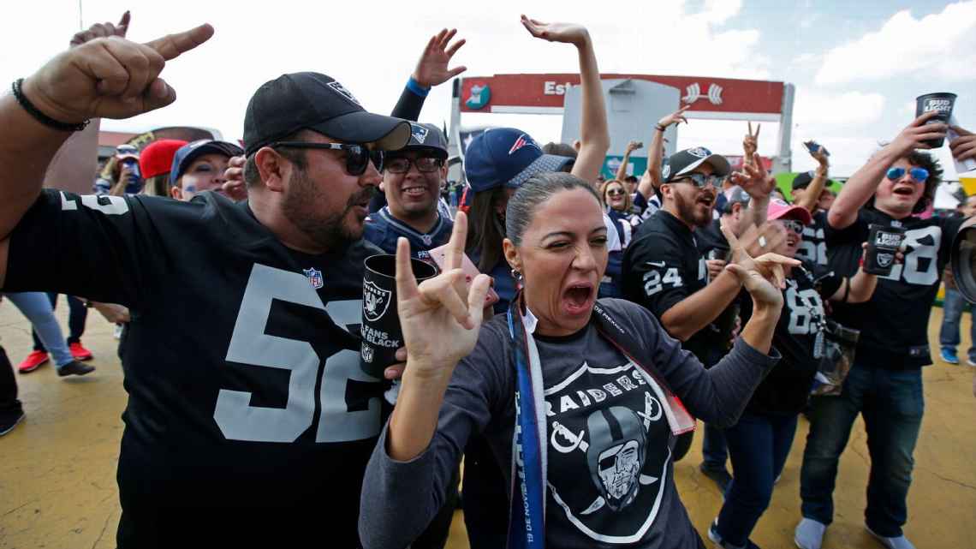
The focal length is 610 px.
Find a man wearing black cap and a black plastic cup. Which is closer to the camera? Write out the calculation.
Man wearing black cap: pixel (678, 255), depth: about 150.7 cm
Black plastic cup: pixel (383, 312), depth: about 82.8 cm
Compare the depths: 82.8 < 150.7
Answer: black plastic cup
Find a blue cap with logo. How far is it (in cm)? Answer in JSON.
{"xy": [507, 159], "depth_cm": 135.3}
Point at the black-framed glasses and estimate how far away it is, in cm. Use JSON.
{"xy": [348, 148], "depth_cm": 96.5}
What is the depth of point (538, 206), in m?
1.010
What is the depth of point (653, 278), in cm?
148.0
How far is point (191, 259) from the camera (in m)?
0.891
